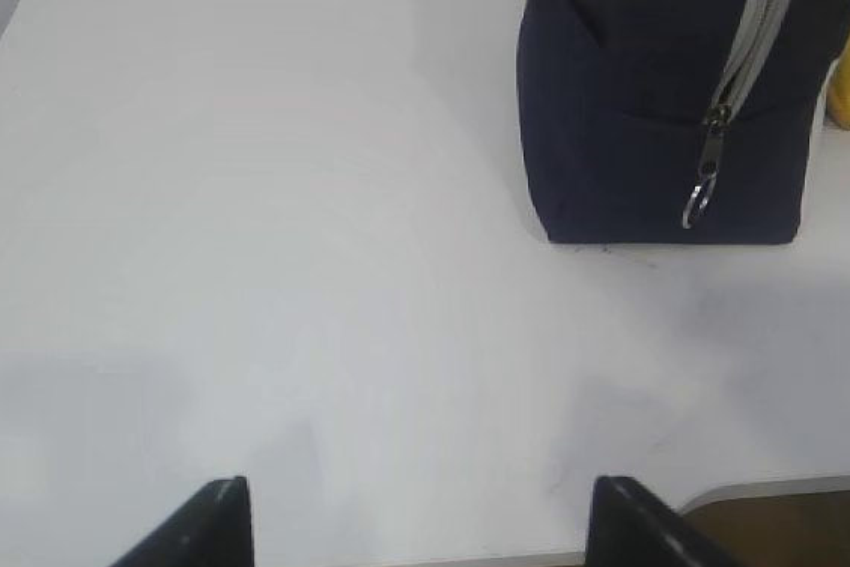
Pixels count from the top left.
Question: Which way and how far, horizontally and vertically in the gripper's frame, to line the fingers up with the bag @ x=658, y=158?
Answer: right by 100 mm; up by 31 mm

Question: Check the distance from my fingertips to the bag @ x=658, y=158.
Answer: about 235 mm

